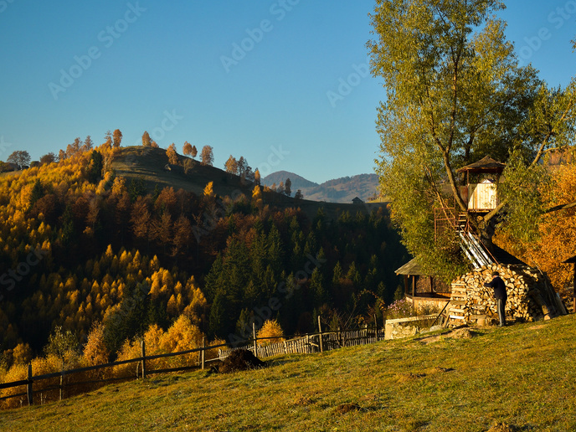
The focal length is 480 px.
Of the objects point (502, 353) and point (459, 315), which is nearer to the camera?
point (502, 353)

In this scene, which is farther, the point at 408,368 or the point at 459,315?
the point at 459,315

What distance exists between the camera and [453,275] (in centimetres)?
2324

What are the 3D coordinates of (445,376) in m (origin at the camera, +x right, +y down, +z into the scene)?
(3.62, 3.65, 11.05)

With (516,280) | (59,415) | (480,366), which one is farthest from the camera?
(516,280)

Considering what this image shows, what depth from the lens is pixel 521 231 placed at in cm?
1909

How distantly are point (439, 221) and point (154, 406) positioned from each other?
15.5 meters

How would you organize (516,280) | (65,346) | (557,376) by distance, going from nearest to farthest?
(557,376) < (516,280) < (65,346)

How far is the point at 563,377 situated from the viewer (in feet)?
30.0

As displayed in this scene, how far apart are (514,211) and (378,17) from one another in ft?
33.5

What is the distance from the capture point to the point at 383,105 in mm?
22012

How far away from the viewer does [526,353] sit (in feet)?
39.3

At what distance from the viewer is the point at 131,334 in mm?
81845

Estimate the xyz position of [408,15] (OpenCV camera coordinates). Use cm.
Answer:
(526, -871, 2027)

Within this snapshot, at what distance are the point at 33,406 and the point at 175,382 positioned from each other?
13.8 ft

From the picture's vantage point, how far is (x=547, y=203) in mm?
19234

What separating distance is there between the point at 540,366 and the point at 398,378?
313cm

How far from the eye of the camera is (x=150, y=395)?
14.6 m

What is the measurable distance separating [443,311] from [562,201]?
13.2m

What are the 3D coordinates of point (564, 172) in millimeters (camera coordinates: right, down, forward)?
(17277, -2742, 29038)

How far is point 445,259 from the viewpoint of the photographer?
22916 millimetres

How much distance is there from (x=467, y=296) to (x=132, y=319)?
71.3 m

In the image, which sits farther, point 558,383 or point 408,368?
point 408,368
